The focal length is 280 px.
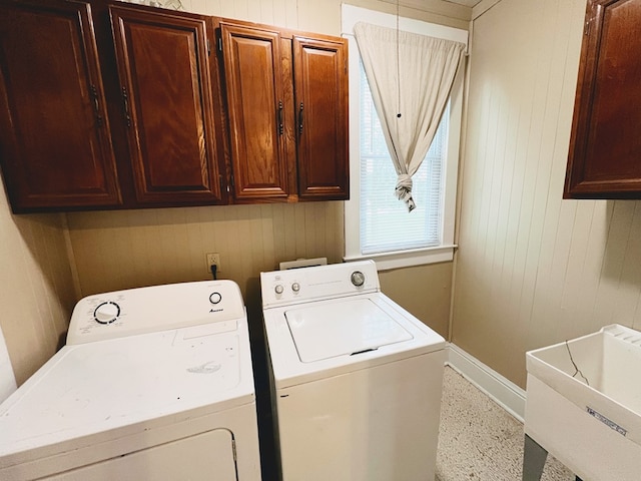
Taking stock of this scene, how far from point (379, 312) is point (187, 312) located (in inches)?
37.5

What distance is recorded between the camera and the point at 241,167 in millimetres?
1348

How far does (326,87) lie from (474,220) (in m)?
1.47

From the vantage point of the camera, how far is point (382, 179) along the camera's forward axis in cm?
197

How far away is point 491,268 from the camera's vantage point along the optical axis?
198 cm

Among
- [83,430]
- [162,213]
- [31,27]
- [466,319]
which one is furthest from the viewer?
[466,319]

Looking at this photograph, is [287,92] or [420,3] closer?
[287,92]

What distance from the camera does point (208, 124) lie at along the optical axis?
1.26 m

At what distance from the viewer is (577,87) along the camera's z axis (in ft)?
3.67

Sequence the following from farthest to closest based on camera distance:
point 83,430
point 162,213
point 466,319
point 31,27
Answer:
1. point 466,319
2. point 162,213
3. point 31,27
4. point 83,430

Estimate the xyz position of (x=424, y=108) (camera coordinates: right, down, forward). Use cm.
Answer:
(70, -89, 186)

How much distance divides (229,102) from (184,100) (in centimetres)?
19

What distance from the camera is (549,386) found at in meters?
1.08

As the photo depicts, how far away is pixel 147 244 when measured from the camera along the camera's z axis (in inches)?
60.9

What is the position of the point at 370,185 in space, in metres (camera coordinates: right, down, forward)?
(0.35, -0.39, 1.95)

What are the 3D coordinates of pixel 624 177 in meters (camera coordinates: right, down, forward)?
(1.13, -0.23, 1.02)

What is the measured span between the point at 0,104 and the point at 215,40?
32.8 inches

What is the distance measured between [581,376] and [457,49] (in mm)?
2066

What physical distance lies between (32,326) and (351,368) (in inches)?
50.7

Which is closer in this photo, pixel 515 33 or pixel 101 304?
pixel 101 304

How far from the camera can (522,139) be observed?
1.69 m

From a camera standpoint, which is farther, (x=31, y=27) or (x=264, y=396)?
(x=264, y=396)

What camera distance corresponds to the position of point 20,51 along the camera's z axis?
3.29ft
